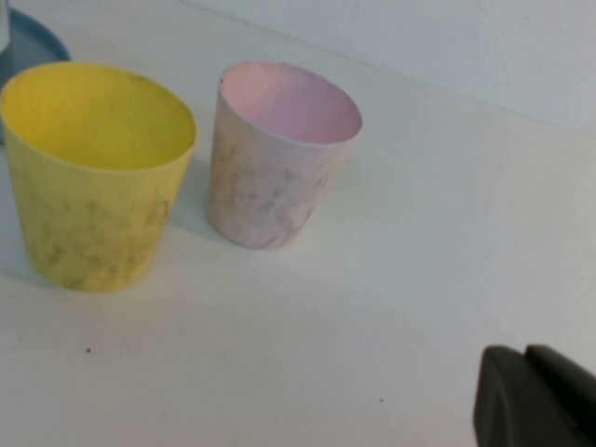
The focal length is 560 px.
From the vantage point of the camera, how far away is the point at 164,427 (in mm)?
278

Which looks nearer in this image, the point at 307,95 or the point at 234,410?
the point at 234,410

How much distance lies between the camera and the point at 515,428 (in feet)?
0.282

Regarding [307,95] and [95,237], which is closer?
[95,237]

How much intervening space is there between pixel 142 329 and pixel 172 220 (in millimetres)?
94

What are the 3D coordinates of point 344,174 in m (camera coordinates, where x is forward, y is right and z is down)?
(0.488, 0.041, -0.053)

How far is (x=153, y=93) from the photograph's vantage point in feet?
0.996

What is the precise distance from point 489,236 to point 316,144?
24.2 cm

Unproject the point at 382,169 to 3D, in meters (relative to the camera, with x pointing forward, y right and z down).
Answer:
(0.515, 0.078, -0.061)

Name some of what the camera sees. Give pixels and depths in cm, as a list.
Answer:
- pink cup (279, 154): 31.1 cm
- yellow cup (93, 176): 24.2 cm

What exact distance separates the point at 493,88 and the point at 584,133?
5.30 inches

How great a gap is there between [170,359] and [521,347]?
0.242m

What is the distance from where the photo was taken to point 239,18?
2.167ft

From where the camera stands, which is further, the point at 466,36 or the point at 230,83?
the point at 466,36

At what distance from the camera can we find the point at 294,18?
658 millimetres

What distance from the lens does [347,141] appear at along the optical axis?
0.318 meters

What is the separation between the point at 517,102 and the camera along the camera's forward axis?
69.5 cm

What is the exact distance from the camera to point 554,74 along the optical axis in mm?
667
